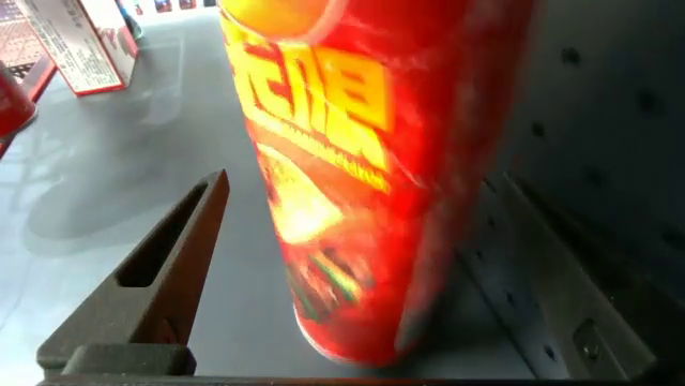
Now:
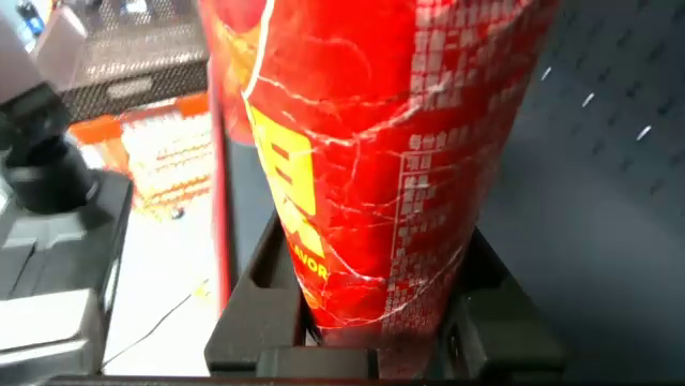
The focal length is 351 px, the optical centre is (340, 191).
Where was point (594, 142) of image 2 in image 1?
hidden
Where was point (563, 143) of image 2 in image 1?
hidden
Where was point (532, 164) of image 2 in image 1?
hidden
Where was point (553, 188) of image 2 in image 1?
hidden
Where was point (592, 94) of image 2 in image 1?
hidden
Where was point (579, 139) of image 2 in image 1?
hidden
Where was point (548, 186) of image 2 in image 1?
hidden
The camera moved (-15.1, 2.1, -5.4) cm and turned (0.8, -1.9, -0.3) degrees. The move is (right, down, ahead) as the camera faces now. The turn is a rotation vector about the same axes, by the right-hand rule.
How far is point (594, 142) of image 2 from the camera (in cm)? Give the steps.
In image 1: hidden, so can't triangulate
Depth by eye ≈ 28.6 cm
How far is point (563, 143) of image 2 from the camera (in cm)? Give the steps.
In image 1: hidden, so can't triangulate
Depth by eye ≈ 31.6 cm
